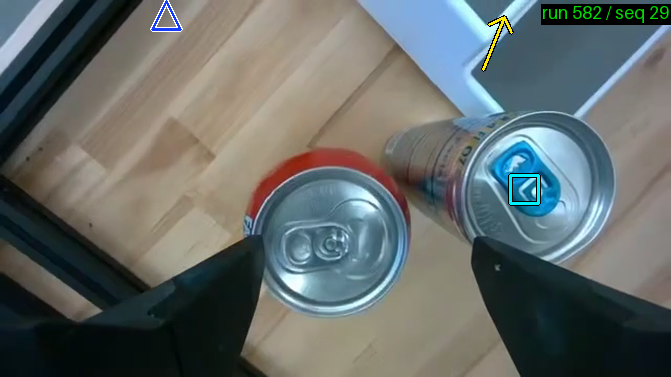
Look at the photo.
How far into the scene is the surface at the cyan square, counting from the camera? Approximately 0.100 metres.
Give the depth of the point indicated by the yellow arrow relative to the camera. Approximately 0.147 metres.
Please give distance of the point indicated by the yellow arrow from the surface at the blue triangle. Approximately 0.191 metres.
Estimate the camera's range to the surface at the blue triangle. Approximately 0.206 metres.
